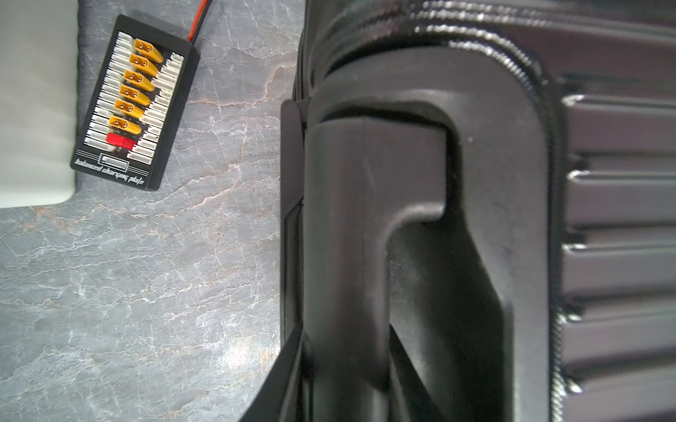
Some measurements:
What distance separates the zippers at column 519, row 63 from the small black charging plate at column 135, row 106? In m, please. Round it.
My estimate is 0.29 metres.

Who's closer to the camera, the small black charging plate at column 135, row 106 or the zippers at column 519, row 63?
The zippers is closest.

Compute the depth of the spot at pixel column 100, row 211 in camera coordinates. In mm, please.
It's 233 millimetres away.

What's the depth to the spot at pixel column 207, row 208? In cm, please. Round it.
The depth is 25 centimetres.

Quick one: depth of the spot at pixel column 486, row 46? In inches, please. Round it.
About 2 inches.

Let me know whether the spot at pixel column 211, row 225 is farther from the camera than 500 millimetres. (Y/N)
N

